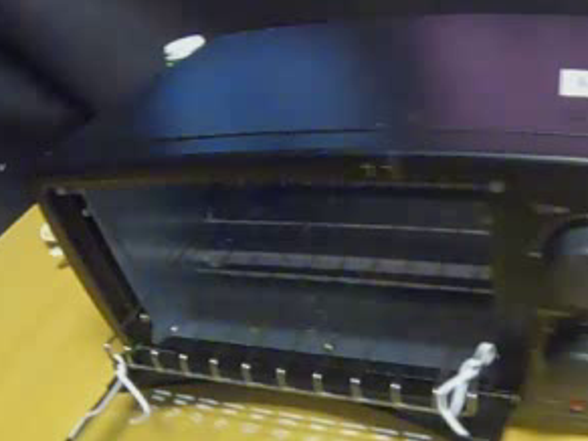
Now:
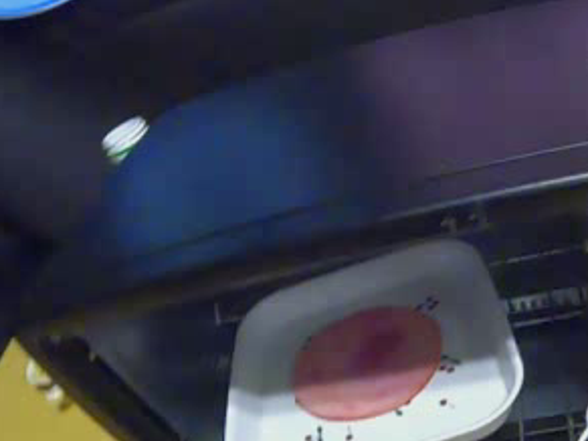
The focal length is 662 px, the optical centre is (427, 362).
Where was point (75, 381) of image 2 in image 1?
[71, 237]
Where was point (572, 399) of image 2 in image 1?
[455, 355]
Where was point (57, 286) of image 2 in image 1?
[74, 157]
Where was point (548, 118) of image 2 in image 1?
[492, 104]
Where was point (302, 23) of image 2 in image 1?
out of view
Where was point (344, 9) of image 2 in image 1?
out of view
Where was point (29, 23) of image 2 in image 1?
out of view
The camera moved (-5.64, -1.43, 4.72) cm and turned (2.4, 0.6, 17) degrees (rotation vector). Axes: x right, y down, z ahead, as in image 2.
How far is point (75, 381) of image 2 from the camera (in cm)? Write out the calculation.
Same point in image 1: (71, 237)
Lens distortion: too large to triangulate
Estimated depth ≈ 29.2 cm
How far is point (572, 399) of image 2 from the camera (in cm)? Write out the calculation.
Same point in image 1: (455, 355)
Lens distortion: too large to triangulate
Estimated depth ≈ 31.5 cm
